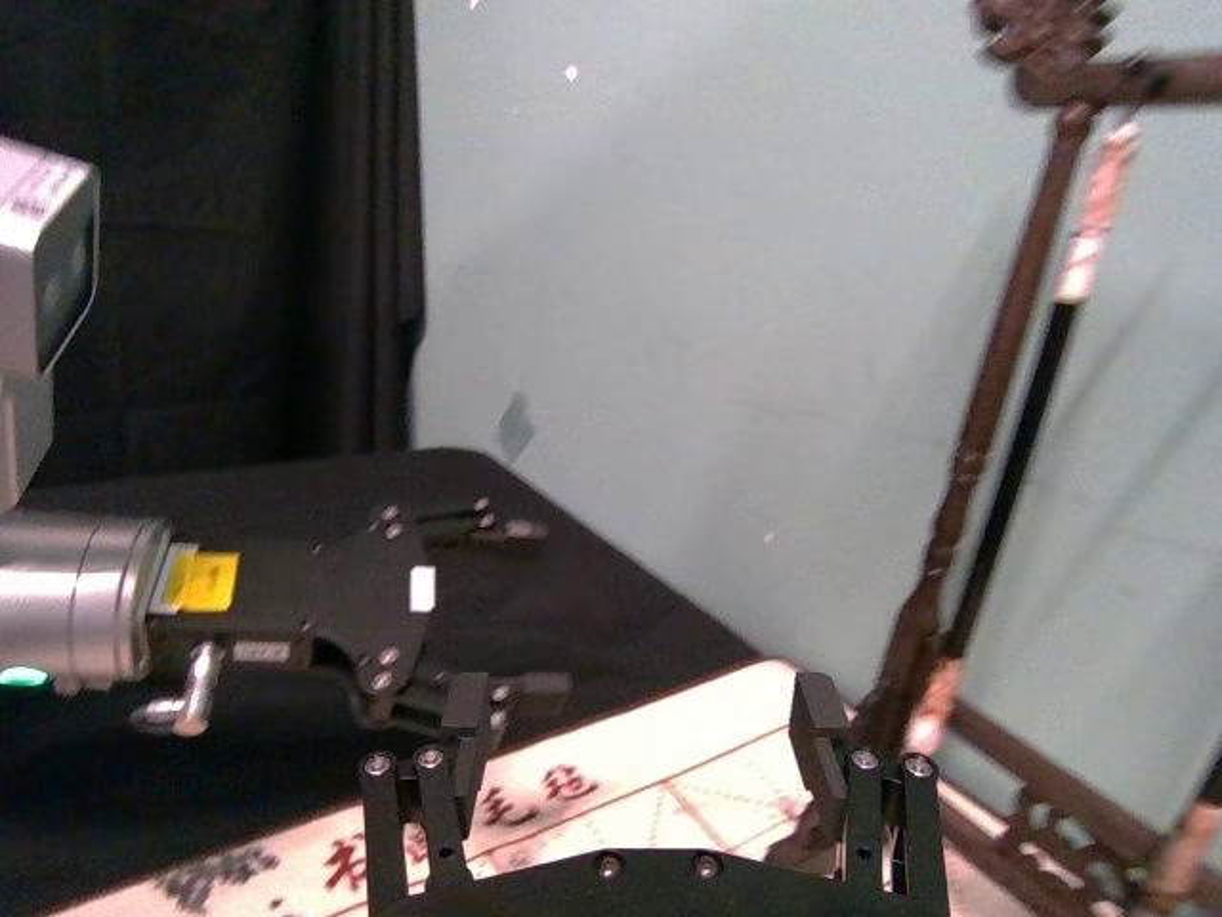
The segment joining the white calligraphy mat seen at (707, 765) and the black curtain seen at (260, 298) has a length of seventy-two centimetres.
